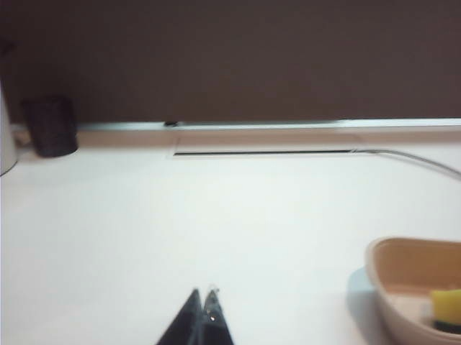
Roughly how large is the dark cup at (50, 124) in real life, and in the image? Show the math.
True span ≈ 10.7 cm
Endpoints: (45, 96), (56, 156)
Span in the image = √((56 - 45)² + (156 - 96)²) = 61 px
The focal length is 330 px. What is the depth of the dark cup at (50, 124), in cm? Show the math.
Distance from the camera = focal length × true span / span in the image = 330 × 10.7 / 61 = 57.9 cm
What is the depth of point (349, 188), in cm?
50.2
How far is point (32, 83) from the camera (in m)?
0.664
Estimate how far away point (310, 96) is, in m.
0.691
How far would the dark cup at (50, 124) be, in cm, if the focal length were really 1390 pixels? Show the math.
Distance from the camera = focal length × true span / span in the image = 1390 × 10.7 / 61 = 243.8 cm
